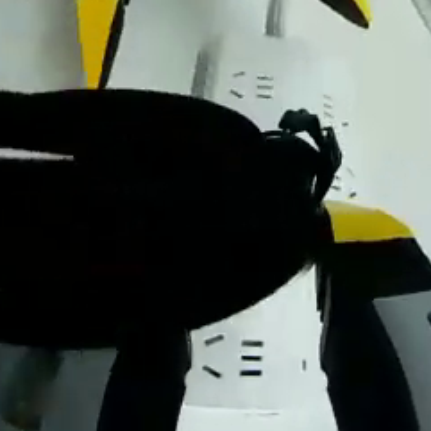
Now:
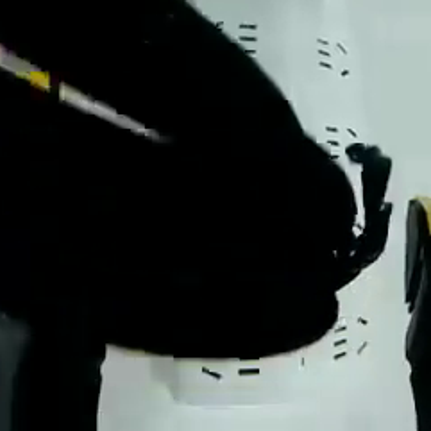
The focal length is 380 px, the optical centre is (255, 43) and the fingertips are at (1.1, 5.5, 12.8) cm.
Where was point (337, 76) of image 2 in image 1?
[338, 125]
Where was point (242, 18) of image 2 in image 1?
[260, 72]
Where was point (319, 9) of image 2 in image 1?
[330, 73]
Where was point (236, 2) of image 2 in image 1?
[256, 58]
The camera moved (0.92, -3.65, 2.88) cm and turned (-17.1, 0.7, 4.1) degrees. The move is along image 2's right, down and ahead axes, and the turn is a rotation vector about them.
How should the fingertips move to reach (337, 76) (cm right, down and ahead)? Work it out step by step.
Same point in image 1: (338, 125)
Lens distortion: small
With the camera's turn undone = (338, 125) rotated by (17.1, -0.7, -4.1) degrees = (333, 4)
Shift in y = 4 - 76 = -72 px
Pixels from centre = 4 - 43 = -39 px
Depth = (focal length * move down - pixels from centre * move ahead) / shift = (380 * (-3.65) - (-39) * 2.88) / (-72) = (-1387 - (-112.32)) / (-72) = -1274.68 / (-72) = 17.7 cm
Right of the camera = (x - centre x) * depth / focal length = (337 - 255) * 17.7 / 380 = 3.8 cm
Down from the camera = (y - centre y) * depth / focal length = (76 - 43) * 17.7 / 380 = 1.5 cm
Offset = (right, down, depth) - fingertips = (3.8, 1.5, 17.7) - (1.1, 5.5, 12.8) = (2.7, -4.0, 4.9) cm
Is that point where the fingertips would close? no
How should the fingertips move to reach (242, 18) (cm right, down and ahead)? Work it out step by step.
Same point in image 1: (260, 72)
Lens distortion: small
With the camera's turn undone = (260, 72) rotated by (17.1, -0.7, -4.1) degrees = (253, -43)
Shift in y = -43 - 18 = -61 px
Pixels from centre = -43 - 43 = -86 px
Depth = (focal length * move down - pixels from centre * move ahead) / shift = (380 * (-3.65) - (-86) * 2.88) / (-61) = (-1387 - (-247.68)) / (-61) = -1139.32 / (-61) = 18.7 cm
Right of the camera = (x - centre x) * depth / focal length = (242 - 255) * 18.7 / 380 = -0.6 cm
Down from the camera = (y - centre y) * depth / focal length = (18 - 43) * 18.7 / 380 = -1.2 cm
Offset = (right, down, depth) - fingertips = (-0.6, -1.2, 18.7) - (1.1, 5.5, 12.8) = (-1.7, -6.7, 5.9) cm
Is that point where the fingertips would close? no
